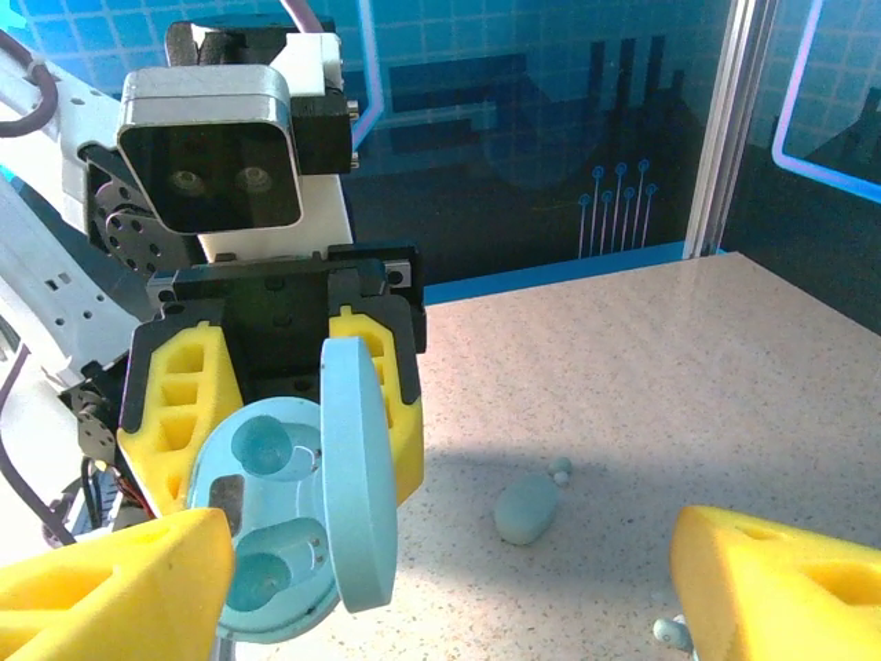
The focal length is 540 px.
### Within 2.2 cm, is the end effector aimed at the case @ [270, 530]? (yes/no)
no

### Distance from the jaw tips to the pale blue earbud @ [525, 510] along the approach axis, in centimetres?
about 25 cm

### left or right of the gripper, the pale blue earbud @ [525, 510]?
right

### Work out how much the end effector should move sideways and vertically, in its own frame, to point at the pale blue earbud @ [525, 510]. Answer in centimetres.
6 cm right, then 24 cm down

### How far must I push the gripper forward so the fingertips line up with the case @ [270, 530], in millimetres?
about 19 mm

